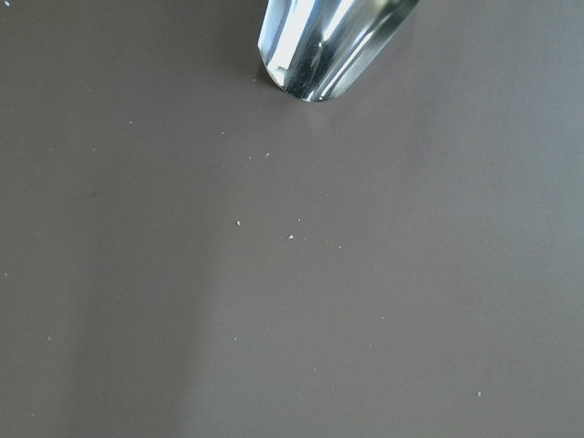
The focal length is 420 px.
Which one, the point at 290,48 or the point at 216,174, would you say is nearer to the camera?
the point at 290,48

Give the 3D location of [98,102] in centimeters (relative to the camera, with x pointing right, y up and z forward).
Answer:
(-13.9, 8.2, 30.1)

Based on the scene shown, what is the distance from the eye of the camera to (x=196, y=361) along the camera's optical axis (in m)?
0.315

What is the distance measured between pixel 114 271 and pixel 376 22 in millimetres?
253

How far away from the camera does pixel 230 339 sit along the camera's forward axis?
315 millimetres

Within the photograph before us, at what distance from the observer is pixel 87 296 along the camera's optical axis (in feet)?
1.017

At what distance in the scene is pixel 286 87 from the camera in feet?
0.967

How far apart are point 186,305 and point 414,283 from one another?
17.0 centimetres

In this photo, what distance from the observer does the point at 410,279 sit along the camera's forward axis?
1.034 ft

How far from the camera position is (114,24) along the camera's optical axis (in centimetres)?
29.8

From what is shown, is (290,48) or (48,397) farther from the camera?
(48,397)

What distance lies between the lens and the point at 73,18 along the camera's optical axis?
297mm

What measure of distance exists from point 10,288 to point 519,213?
38.0 cm

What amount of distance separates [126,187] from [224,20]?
13.9cm

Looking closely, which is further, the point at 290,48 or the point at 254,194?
the point at 254,194

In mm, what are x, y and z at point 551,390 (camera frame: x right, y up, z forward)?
(199, -133, 323)

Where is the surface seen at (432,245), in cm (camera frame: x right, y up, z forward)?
(10.4, -2.0, 31.4)

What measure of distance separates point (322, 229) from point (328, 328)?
0.075m

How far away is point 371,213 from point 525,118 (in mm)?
132

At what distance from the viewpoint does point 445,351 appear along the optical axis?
0.319 m

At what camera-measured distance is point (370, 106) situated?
30.6 cm
